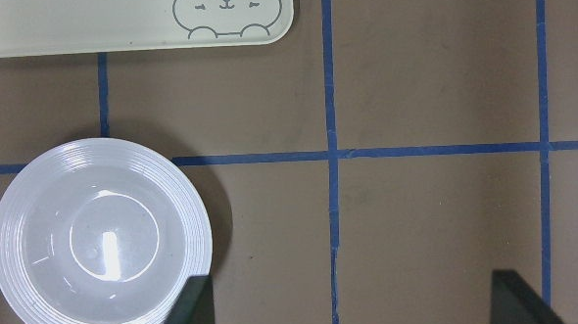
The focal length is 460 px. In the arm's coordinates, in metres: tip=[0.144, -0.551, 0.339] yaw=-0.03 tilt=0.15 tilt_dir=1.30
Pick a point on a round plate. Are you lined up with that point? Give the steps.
Round plate: pixel (99, 255)
Spot straight below the gripper: (316, 182)
Gap right in the picture: about -0.235 m
Gap up in the picture: about -0.072 m
Picture right, in the arm's axes = (cos(yaw), sin(yaw)) = (cos(-0.03), sin(-0.03)) = (1.000, -0.030)
Picture up, in the arm's axes = (-sin(yaw), cos(yaw)) = (0.030, 1.000)
Move = gap right * picture right + gap up * picture up = -0.235 * (1.000, -0.030) + (-0.072) * (0.030, 1.000) = (-0.237, -0.065) m
New position = tip + move = (0.144, -0.551) + (-0.237, -0.065) = (-0.093, -0.616) m
Distance to move = sqrt((-0.237)^2 + (-0.065)^2) = 0.246 m
Lined up (within 0.02 m)? 0.246 >= 0.02, so no
